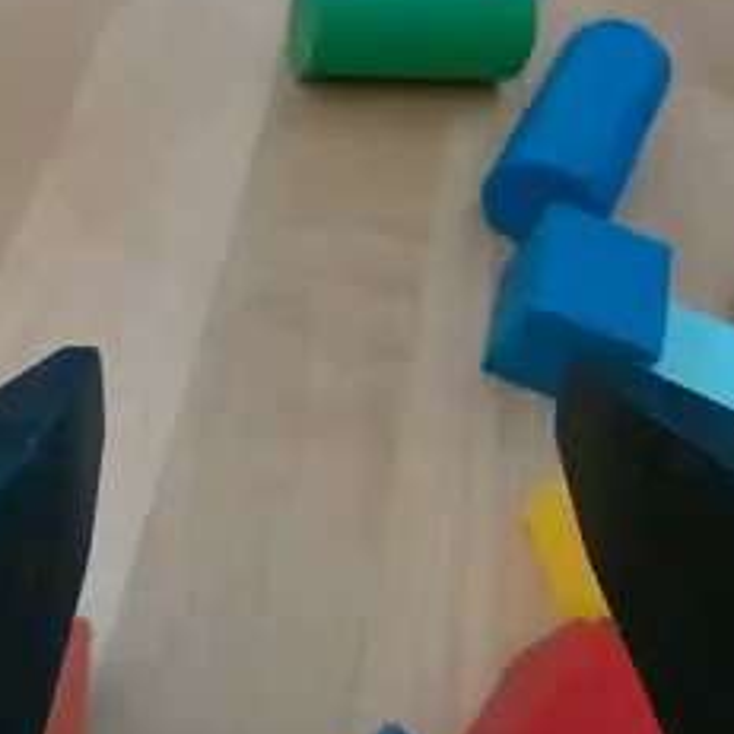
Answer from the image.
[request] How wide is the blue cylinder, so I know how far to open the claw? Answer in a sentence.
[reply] The real width of the blue cylinder is roughly 2.9 centimeters.
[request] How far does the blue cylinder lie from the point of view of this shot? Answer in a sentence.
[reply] Looking through the camera, the blue cylinder is about 24.2 centimeters away.
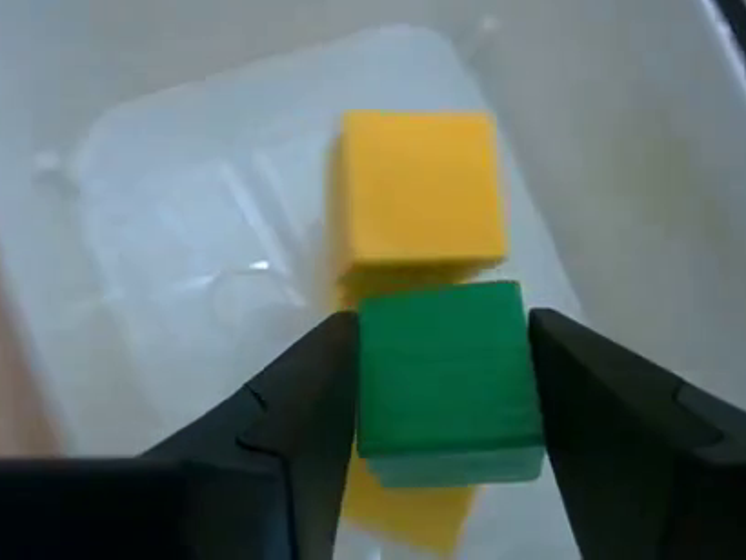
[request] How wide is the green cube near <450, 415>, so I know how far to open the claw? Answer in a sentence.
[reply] The real width of the green cube near <450, 415> is roughly 2.8 centimeters.
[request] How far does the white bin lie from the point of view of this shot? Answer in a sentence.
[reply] Looking through the camera, the white bin is about 16.5 centimeters away.
